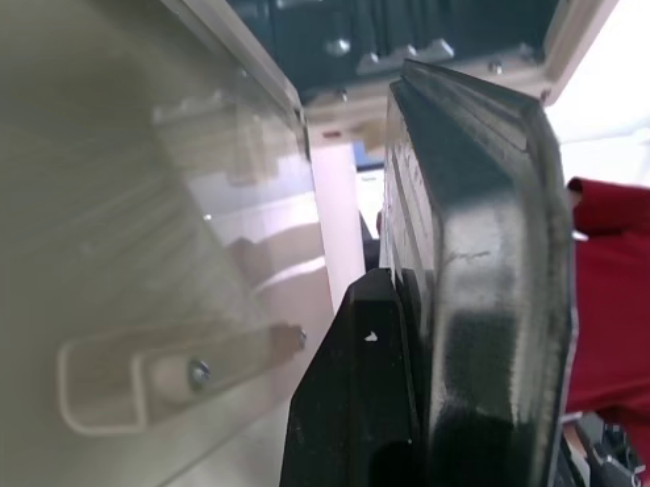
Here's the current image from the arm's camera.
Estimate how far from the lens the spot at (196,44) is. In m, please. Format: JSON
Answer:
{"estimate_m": 0.258}
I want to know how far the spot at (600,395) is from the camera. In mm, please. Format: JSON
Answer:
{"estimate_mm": 852}
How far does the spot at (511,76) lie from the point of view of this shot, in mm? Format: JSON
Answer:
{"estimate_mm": 295}
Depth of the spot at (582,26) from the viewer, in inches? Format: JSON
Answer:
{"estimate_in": 9.0}
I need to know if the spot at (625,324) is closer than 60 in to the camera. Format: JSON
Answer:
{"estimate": true}
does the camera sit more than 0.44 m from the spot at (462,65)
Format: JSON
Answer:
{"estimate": false}
